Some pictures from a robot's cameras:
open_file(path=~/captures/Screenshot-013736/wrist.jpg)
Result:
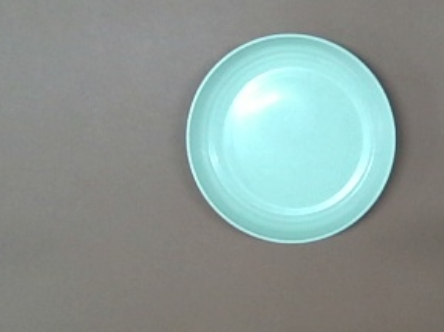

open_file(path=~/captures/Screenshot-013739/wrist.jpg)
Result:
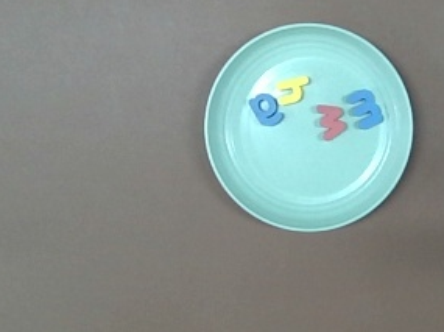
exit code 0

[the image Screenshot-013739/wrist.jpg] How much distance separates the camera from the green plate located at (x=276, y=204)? The green plate located at (x=276, y=204) lies at roughly 596 millimetres from the camera.
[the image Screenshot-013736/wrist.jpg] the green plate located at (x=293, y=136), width The estimated width of the green plate located at (x=293, y=136) is 201 millimetres.
